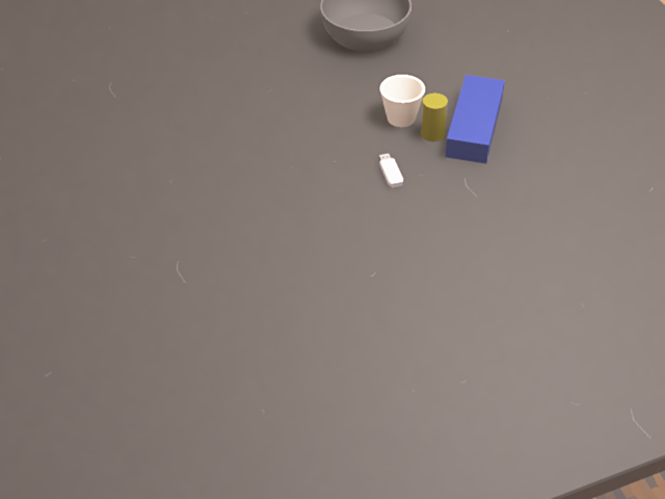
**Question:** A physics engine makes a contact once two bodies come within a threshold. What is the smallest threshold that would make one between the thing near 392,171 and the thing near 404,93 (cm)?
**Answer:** 5.7

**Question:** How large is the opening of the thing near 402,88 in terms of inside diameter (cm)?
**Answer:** 5.0

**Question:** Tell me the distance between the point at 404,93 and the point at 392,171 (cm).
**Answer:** 13.1

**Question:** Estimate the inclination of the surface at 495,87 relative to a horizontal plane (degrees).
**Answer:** 0

